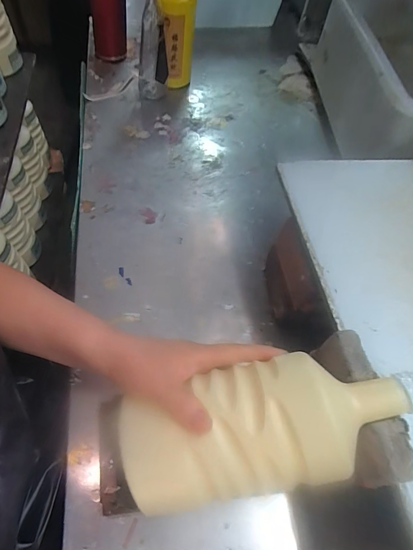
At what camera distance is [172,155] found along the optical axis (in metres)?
0.659

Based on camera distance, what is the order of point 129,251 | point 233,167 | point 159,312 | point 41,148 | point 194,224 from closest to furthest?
point 159,312 → point 129,251 → point 194,224 → point 233,167 → point 41,148

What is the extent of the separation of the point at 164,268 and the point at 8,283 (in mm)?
232

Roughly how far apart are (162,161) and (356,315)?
1.495 feet

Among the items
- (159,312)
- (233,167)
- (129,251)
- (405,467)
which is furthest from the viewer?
(233,167)

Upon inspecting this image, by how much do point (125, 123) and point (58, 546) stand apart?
73.6 centimetres

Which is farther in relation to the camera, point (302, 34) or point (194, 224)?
point (302, 34)

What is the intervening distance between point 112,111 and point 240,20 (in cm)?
48.3

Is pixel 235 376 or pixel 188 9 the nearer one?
pixel 235 376

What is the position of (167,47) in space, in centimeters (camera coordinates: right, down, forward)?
(-9.3, -46.1, 71.8)

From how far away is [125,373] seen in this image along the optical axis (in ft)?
0.905

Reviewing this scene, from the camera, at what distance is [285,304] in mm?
464

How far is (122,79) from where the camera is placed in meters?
0.795

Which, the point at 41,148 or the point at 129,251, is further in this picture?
the point at 41,148

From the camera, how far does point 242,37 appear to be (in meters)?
0.949

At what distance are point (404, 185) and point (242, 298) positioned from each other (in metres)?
0.257

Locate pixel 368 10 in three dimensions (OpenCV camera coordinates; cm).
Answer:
(30.1, -51.5, 76.7)

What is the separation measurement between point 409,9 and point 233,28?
394 millimetres

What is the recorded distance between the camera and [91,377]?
435 mm

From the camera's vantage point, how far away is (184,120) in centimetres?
73.5

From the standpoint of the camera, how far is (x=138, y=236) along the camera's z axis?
21.35 inches

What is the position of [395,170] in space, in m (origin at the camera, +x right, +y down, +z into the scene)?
(0.251, -0.139, 0.522)

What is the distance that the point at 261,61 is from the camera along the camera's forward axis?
89.0cm
